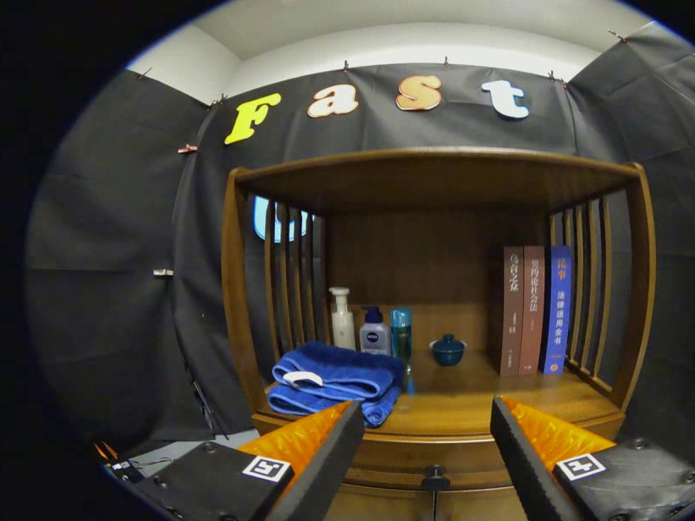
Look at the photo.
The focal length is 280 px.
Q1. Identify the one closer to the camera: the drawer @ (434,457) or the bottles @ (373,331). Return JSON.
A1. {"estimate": "drawer"}

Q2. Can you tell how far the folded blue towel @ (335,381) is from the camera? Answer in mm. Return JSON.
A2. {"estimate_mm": 350}

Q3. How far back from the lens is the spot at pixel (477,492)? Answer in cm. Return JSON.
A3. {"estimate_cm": 20.8}

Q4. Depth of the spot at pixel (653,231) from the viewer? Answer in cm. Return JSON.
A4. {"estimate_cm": 17.2}

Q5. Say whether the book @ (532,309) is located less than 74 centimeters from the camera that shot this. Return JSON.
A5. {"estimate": true}

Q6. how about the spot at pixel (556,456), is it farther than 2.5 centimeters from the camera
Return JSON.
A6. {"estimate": true}

